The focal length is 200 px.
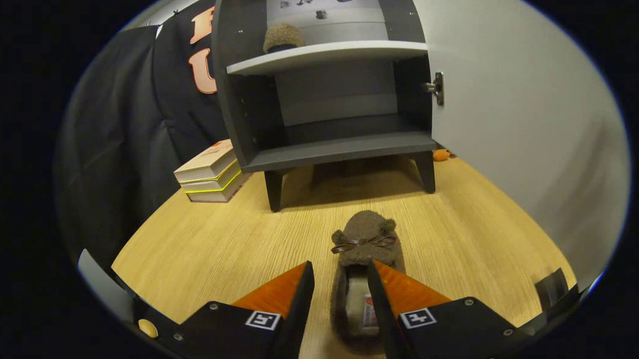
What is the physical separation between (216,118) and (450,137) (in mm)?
843

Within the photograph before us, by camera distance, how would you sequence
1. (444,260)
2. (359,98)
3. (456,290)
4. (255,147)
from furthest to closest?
(359,98), (255,147), (444,260), (456,290)

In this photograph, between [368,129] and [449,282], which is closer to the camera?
[449,282]

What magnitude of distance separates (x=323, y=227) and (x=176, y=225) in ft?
1.268

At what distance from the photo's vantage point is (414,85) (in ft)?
1.097

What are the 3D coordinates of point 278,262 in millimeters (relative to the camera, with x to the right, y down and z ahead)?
(-62, 136, 261)

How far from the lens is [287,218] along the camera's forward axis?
35.1 cm

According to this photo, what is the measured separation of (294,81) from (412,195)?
0.433m

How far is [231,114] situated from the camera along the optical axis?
0.270 m

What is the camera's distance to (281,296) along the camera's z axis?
95 mm

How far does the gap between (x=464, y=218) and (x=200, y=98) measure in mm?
1003

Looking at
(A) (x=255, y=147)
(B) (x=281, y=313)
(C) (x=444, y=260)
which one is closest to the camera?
(B) (x=281, y=313)

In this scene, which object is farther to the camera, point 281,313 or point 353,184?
point 353,184

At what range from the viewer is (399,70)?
39.1cm

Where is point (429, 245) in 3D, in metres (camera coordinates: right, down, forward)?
(0.150, 0.105, 0.230)

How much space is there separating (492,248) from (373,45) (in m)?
0.375

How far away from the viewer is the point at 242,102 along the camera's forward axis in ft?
0.997

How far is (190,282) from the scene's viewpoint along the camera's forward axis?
0.237m

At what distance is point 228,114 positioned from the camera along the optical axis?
0.876ft

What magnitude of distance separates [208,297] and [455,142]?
43.2cm

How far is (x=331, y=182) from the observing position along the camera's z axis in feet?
1.432

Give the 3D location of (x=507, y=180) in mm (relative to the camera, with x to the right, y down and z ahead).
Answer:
(178, 0, 127)

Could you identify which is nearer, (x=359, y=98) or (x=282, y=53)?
(x=282, y=53)
